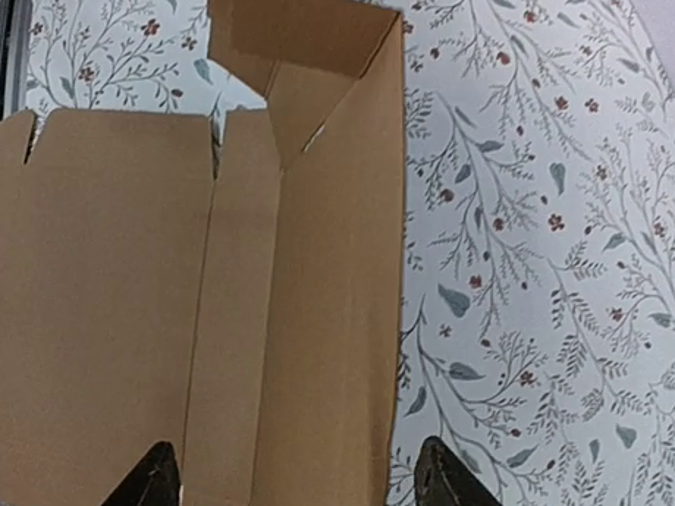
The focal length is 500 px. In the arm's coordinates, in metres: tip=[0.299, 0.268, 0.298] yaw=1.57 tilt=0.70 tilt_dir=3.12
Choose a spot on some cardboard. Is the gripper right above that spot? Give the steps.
Cardboard: pixel (140, 298)
Spot straight below the gripper: (289, 376)
Offset right in the image: about -0.119 m
Offset up in the image: about 0.062 m
Image right, in the arm's axes = (cos(yaw), sin(yaw)) = (cos(1.57), sin(1.57)) = (0.001, 1.000)
Image up, in the arm's axes = (-sin(yaw), cos(yaw)) = (-1.000, 0.001)
Move = offset right * image right + offset up * image up = -0.119 * (0.001, 1.000) + 0.062 * (-1.000, 0.001) = (-0.062, -0.119) m
Goal = tip + move = (0.299, 0.268) + (-0.062, -0.119) = (0.237, 0.149) m
Distance to move = sqrt((-0.062)^2 + (-0.119)^2) = 0.134 m
Lined up (within 0.02 m)? 0.134 >= 0.02, so no
